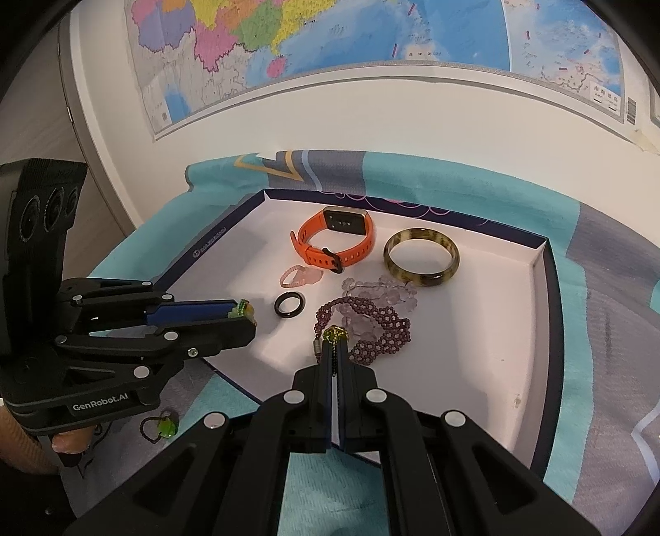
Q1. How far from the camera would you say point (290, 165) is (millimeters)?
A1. 328

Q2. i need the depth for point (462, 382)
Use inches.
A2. 4.9

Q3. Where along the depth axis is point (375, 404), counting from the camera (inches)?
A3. 2.9

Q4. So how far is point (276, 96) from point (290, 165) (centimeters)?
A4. 10.8

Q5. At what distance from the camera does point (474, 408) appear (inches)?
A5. 4.4

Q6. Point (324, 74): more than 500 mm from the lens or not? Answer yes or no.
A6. No.

